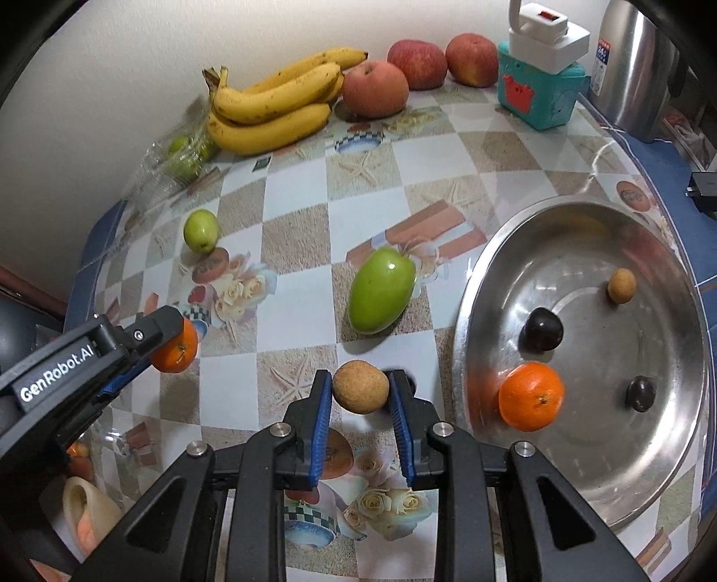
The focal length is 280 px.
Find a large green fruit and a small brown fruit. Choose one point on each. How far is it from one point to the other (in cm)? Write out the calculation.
Large green fruit: at (382, 288), depth ≈ 15.8 cm
Small brown fruit: at (359, 383), depth ≈ 11.2 cm
Offset across the image ≈ 4.5 cm
Depth offset = 15.8 - 11.2 = 4.6 cm
Straight-line distance = √(offset across the image² + depth offset²) = √(4.5² + 4.6²) = 6.4 cm
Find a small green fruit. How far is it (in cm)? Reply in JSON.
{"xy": [202, 225], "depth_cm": 22.9}
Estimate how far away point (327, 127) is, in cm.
27.1
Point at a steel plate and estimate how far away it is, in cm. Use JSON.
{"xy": [554, 257], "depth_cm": 16.1}
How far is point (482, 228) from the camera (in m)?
0.185
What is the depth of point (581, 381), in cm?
13.6
